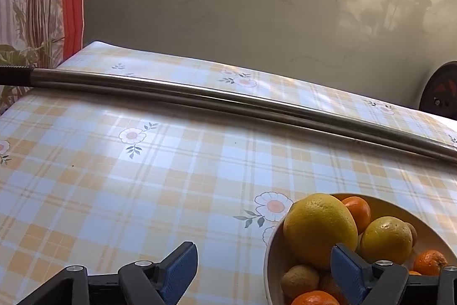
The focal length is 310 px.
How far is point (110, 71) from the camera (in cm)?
44.5
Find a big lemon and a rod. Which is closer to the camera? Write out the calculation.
Big lemon: pixel (318, 223), depth ~ 22.0 cm
Rod: pixel (4, 75), depth ~ 34.6 cm
Depths: 22.0 < 34.6
Answer: big lemon
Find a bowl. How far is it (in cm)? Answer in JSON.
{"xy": [279, 258], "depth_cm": 22.8}
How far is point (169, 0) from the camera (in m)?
1.294
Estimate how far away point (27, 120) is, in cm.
30.9
